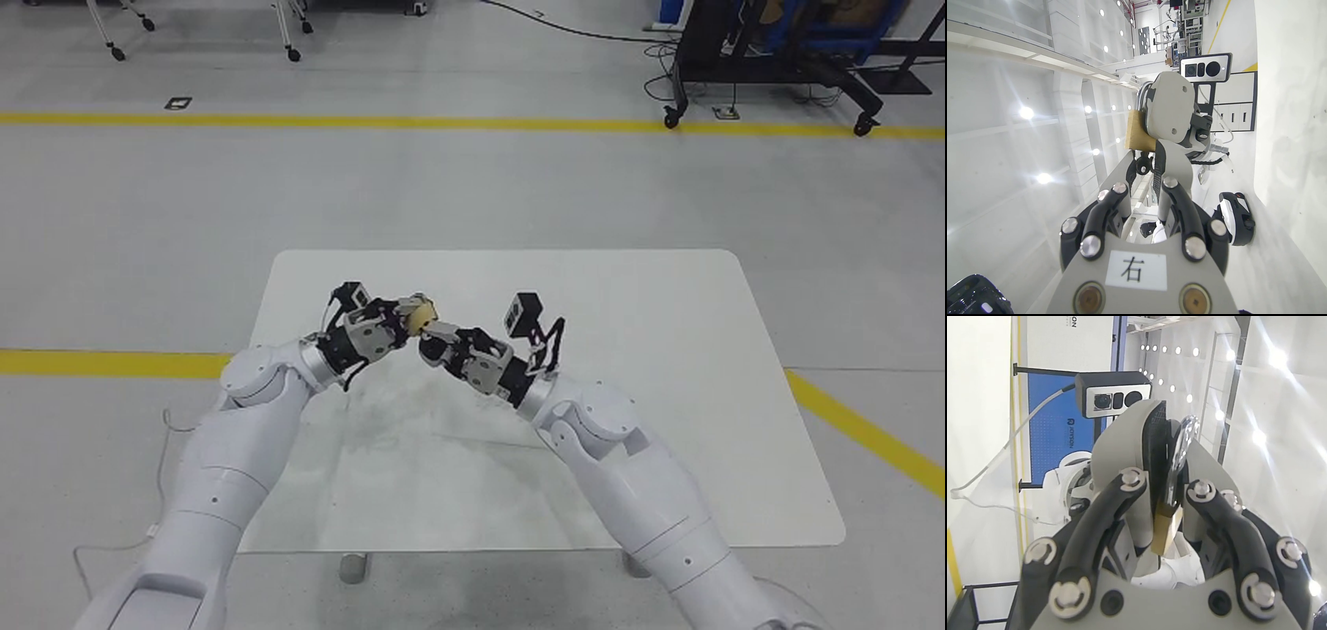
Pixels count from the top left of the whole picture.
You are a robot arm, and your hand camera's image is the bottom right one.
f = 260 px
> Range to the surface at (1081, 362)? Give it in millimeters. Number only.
3101
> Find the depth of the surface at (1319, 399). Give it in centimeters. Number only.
553.2
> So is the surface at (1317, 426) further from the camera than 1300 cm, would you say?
No
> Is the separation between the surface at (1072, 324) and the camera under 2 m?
No
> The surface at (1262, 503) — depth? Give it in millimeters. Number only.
7463
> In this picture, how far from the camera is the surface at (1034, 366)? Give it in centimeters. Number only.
308.7
